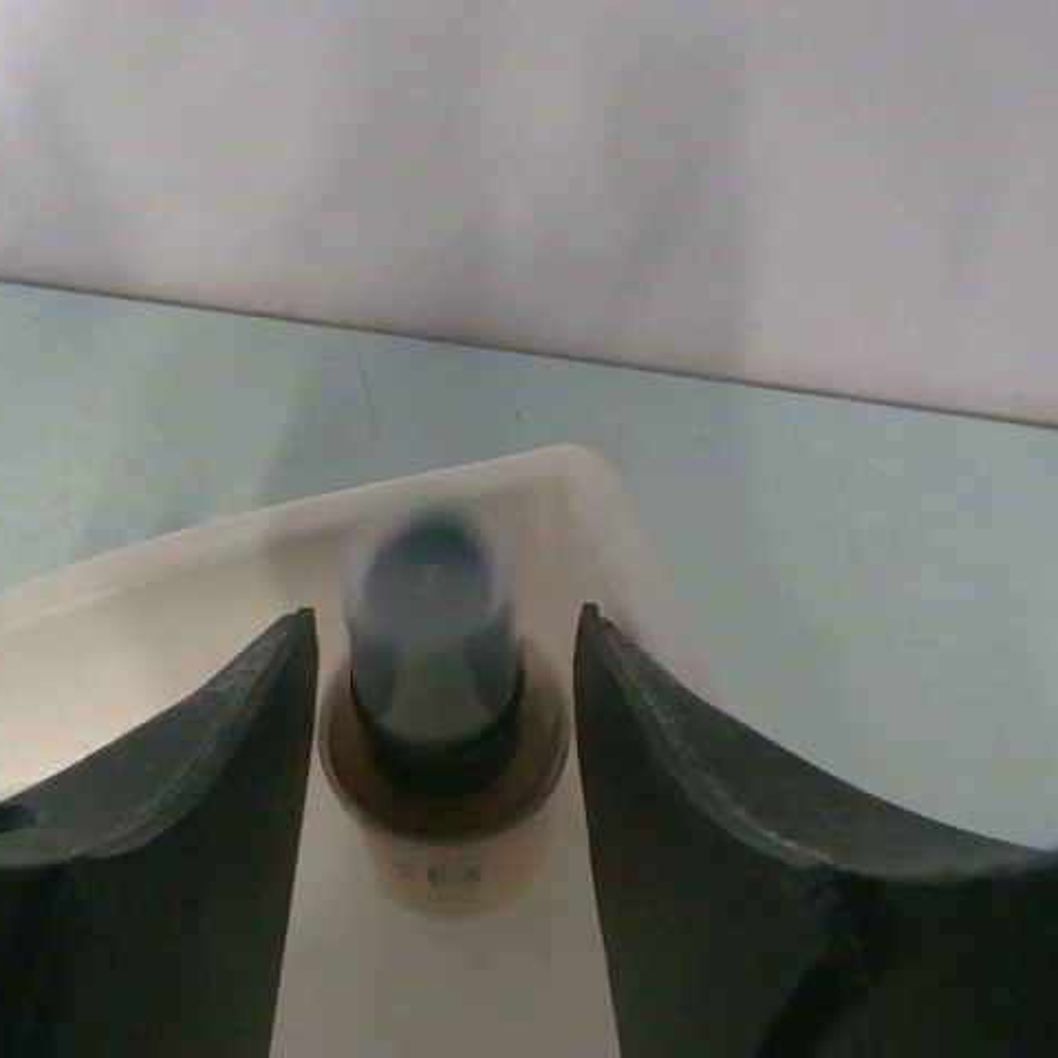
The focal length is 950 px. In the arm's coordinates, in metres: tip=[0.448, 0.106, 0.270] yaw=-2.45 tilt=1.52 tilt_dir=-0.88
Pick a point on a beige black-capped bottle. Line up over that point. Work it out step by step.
Beige black-capped bottle: at (439, 664)
Going straight down, the gripper lands at: (423, 975)
Gap right in the picture ≈ -0.001 m
Gap up in the picture ≈ -0.024 m (measured in the arm's xy plane; from this camera angle, the point appears above the landing spot)
Picture right, in the arm's axes = (cos(yaw), sin(yaw)) = (cos(-2.45), sin(-2.45)) = (-0.770, -0.638)
Picture up, in the arm's axes = (-sin(yaw), cos(yaw)) = (0.638, -0.770)
Move = gap right × picture right + gap up × picture up = -0.001 × (-0.770, -0.638) + (-0.024) × (0.638, -0.770) = (-0.015, 0.019) m
New position = tip + move = (0.448, 0.106) + (-0.015, 0.019) = (0.433, 0.125) m
Distance to move = √((-0.015)² + 0.019²) = 0.024 m
Lined up already (within 0.02 m)? 0.024 ≥ 0.02, so no
